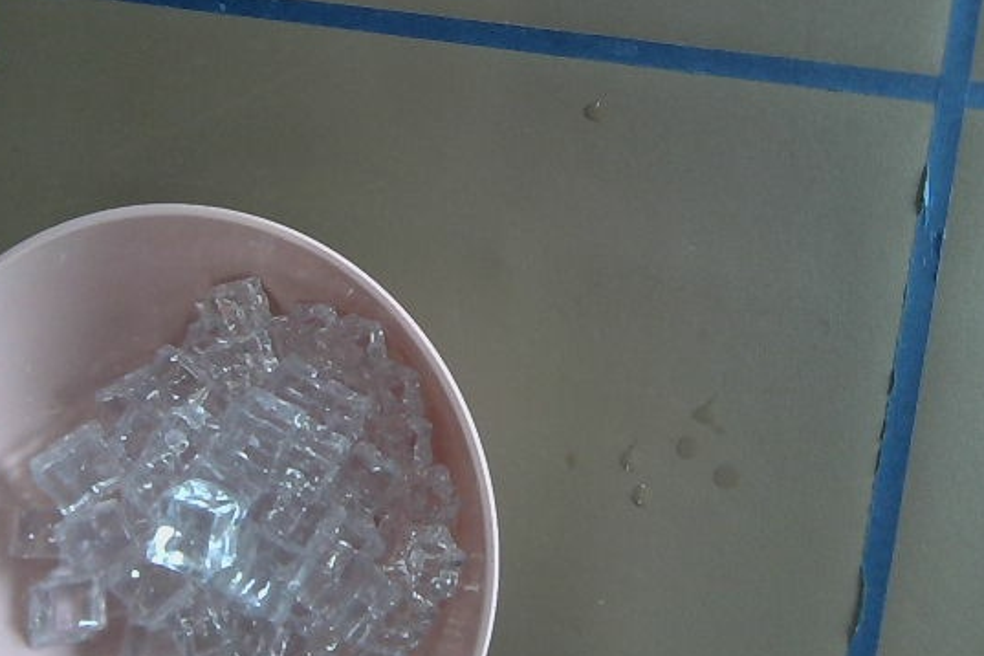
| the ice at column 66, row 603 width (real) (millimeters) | 28 |
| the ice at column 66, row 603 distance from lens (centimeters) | 30.9 |
